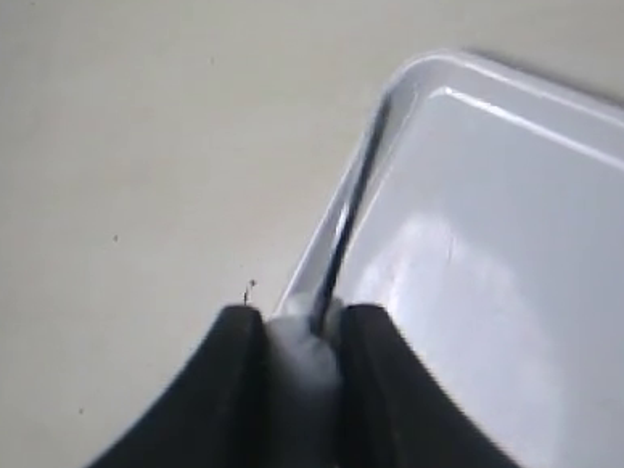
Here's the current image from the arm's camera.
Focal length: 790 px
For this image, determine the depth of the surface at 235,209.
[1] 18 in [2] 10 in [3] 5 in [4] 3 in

[1]

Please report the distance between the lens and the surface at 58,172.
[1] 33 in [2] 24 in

[2]

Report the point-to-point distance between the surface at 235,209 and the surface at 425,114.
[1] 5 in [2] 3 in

[1]

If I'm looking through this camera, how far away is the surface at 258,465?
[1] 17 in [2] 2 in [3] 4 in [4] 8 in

[3]

